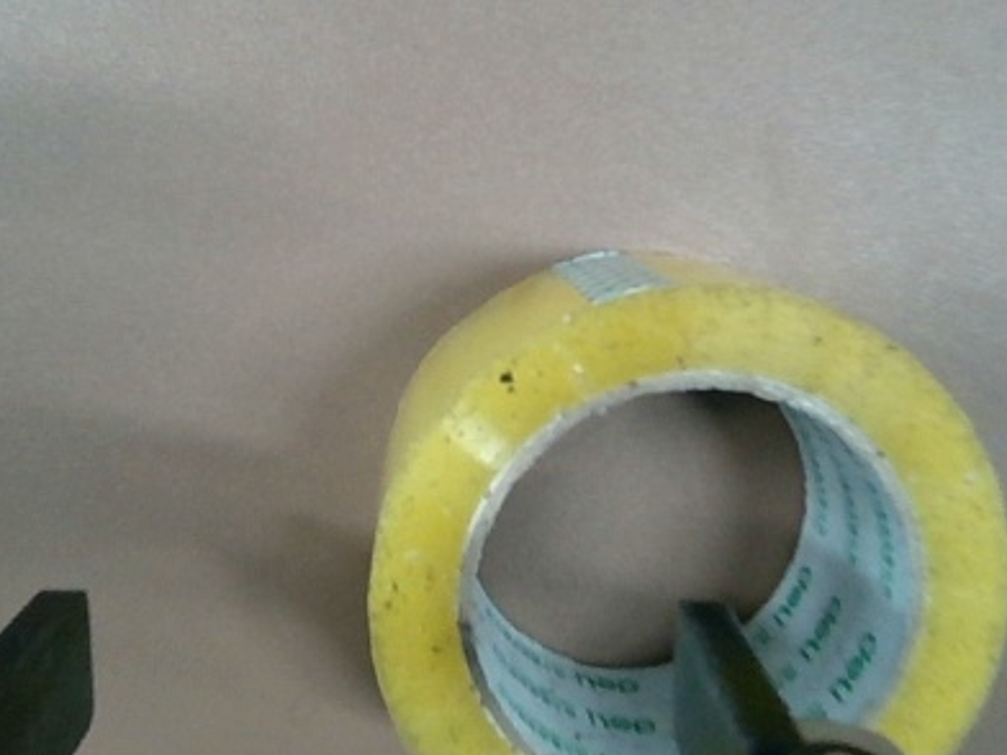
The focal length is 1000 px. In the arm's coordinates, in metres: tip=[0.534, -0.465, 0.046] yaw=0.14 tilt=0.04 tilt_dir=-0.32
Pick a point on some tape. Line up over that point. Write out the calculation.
Tape: at (466, 607)
Going straight down, the gripper lands at: (385, 644)
Error right in the picture ≈ 0.014 m
Error up in the picture ≈ 0.006 m
Picture right, in the arm's axes = (cos(yaw), sin(yaw)) = (cos(0.14), sin(0.14)) = (0.990, 0.140)
Picture up, in the arm's axes = (-sin(yaw), cos(yaw)) = (-0.140, 0.990)
Move = error right × picture right + error up × picture up = 0.014 × (0.990, 0.140) + 0.006 × (-0.140, 0.990) = (0.013, 0.008) m
New position = tip + move = (0.534, -0.465) + (0.013, 0.008) = (0.547, -0.457) m
Distance to move = √(0.013² + 0.008²) = 0.015 m
Lined up already (within 0.02 m)? 0.015 < 0.02, so yes
